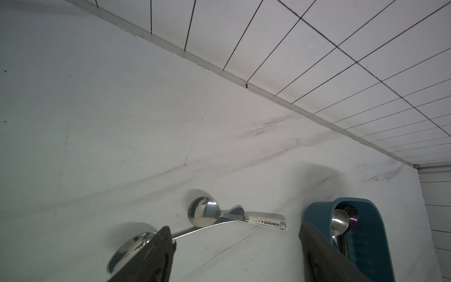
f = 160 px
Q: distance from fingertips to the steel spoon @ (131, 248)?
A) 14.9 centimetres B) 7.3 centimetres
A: A
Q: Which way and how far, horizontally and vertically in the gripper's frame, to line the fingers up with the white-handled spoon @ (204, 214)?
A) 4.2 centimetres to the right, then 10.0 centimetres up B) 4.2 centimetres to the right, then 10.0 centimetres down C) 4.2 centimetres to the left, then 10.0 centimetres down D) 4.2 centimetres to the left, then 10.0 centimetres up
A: C
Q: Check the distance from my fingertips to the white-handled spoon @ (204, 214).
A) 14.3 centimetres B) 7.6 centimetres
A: A
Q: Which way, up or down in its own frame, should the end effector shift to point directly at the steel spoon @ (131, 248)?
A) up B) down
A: B
